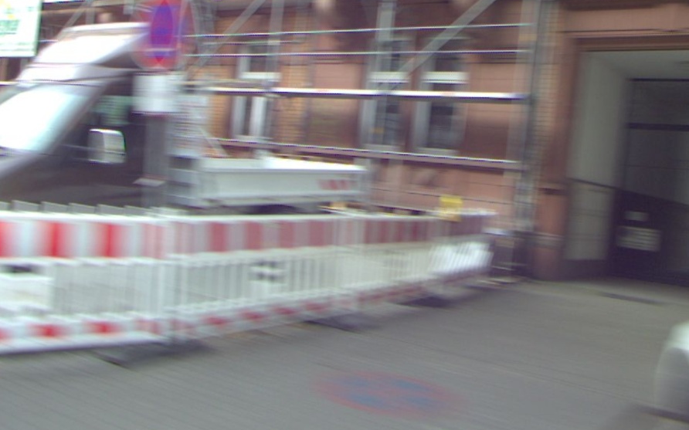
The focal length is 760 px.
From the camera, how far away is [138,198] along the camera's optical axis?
800 centimetres

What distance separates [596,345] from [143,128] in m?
5.27

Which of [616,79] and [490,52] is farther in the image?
[616,79]

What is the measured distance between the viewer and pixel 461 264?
10.3 metres

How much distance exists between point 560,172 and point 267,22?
6.93 meters

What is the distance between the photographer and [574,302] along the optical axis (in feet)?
35.2

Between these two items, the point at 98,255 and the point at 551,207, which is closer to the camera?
the point at 98,255

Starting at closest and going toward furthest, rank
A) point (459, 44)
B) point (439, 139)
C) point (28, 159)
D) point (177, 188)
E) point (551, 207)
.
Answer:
point (28, 159), point (177, 188), point (551, 207), point (459, 44), point (439, 139)

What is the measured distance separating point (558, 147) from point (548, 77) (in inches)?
43.9

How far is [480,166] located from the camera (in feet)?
41.9

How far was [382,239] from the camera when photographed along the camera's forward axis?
8.12 meters

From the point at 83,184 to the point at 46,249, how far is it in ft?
7.48

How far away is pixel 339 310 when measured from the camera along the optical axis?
748cm

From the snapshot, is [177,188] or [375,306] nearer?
[375,306]

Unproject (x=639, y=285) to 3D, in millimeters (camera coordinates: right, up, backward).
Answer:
(5174, -1179, -13543)

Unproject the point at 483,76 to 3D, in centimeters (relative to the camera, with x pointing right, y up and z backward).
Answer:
(233, 225, -1289)

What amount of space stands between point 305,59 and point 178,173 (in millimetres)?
6937

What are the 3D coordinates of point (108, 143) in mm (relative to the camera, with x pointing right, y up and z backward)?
(-2264, 655, -7249)

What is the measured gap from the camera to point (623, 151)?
14747 millimetres

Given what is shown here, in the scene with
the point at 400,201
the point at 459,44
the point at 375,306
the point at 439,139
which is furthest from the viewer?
the point at 439,139

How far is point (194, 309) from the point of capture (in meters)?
8.04

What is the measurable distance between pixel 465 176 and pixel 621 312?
374 centimetres

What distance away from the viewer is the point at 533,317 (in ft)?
30.4
